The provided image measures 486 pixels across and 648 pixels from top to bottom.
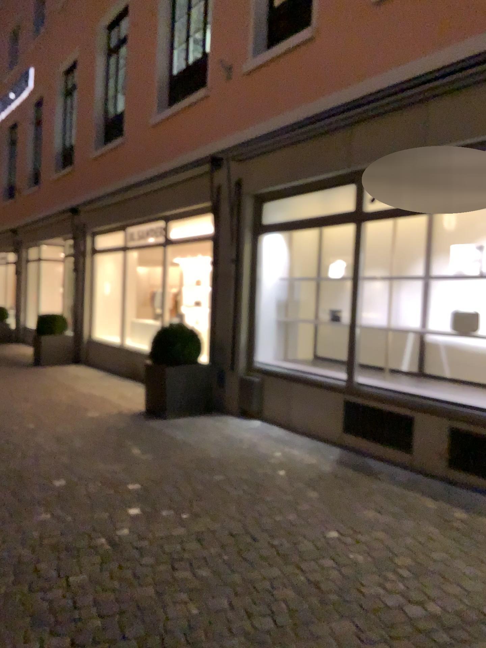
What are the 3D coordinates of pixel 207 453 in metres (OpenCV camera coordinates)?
(-0.29, 1.14, 4.59)

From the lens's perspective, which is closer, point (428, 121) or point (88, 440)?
point (428, 121)

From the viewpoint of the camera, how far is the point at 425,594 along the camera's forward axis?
8.13 ft

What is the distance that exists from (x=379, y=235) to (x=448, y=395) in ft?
5.11

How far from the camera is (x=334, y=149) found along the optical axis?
4945 millimetres

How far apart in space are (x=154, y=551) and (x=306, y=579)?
816 millimetres

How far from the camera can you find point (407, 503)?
11.7ft

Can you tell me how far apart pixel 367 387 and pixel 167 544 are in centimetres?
242

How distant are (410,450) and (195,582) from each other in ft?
7.89

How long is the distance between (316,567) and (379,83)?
3.61 meters

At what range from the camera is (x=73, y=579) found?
2594 mm

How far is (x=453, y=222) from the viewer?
14.8 ft

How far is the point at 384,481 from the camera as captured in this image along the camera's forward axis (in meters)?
4.02

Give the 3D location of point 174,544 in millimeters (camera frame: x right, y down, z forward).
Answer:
(-367, 1237, 2973)

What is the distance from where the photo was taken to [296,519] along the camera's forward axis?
331cm

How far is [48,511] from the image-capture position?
340 centimetres

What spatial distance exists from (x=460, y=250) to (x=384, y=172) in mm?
913

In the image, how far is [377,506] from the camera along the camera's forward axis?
11.5 ft

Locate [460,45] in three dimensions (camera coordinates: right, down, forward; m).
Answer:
(1.54, -1.90, 3.83)
